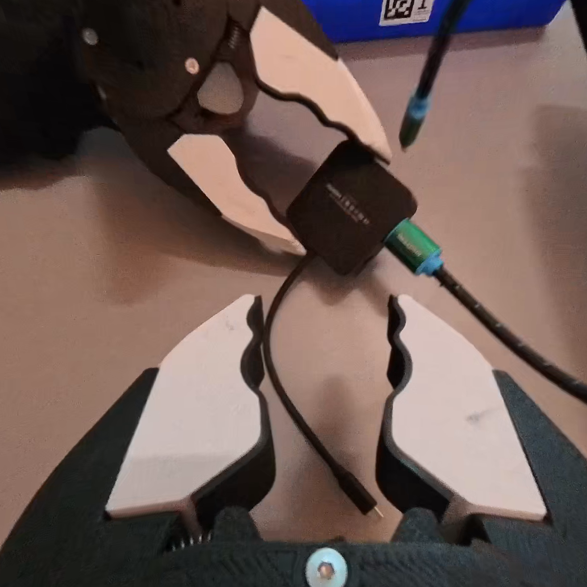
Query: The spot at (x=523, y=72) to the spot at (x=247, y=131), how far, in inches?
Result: 9 inches
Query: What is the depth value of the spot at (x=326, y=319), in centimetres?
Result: 24 centimetres
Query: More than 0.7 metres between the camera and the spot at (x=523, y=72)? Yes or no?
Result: no
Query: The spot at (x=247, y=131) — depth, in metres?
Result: 0.29 metres
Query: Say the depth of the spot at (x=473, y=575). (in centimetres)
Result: 4 centimetres
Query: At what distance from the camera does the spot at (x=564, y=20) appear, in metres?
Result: 0.31 metres
